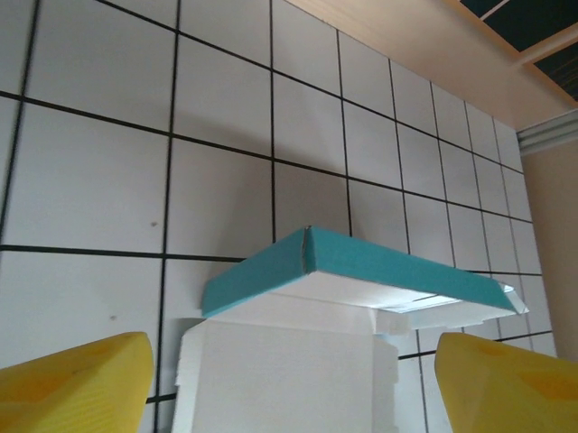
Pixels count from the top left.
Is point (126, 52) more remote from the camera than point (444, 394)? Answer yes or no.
yes
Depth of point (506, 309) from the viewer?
273 mm
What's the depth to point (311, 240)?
187 mm
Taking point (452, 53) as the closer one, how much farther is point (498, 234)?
93 mm
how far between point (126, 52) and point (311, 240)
225 mm
